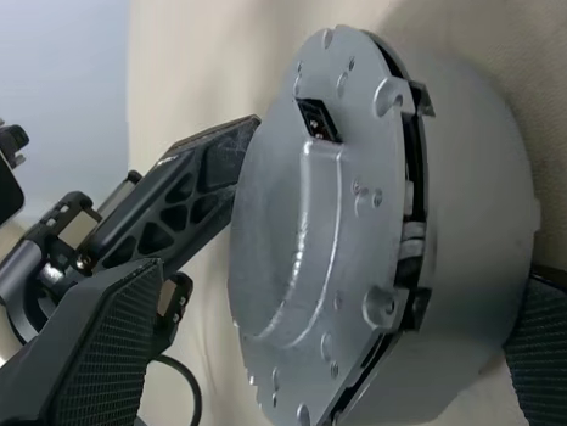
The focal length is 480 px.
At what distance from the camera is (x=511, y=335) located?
83 millimetres

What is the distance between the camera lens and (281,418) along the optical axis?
0.323ft

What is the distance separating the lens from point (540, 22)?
0.299 ft

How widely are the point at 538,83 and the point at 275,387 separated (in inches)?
3.16

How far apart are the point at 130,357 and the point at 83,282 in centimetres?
1.7

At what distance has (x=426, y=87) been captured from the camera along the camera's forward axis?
0.080 meters

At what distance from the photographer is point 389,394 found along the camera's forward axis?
84mm

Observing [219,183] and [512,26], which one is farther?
[219,183]

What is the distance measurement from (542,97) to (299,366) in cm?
6.9

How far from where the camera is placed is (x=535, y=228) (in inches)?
3.26

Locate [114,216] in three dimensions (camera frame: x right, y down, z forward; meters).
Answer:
(-0.051, 0.001, 0.144)

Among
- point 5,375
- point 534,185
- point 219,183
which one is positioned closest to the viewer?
point 5,375

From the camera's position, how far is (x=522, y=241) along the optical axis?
81 mm

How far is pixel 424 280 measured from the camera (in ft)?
0.247

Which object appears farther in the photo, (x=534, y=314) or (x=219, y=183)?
(x=219, y=183)

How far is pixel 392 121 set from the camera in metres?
0.075

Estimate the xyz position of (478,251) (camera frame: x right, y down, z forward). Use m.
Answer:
(0.031, 0.006, 0.078)

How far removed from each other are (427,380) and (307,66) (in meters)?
0.071

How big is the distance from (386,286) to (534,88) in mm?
51

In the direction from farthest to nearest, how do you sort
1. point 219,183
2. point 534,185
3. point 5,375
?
point 219,183, point 534,185, point 5,375

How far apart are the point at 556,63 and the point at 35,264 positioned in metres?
0.152

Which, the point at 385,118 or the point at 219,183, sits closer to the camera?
the point at 385,118

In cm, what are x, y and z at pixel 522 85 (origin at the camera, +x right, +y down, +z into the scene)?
(4.6, -2.4, 9.4)
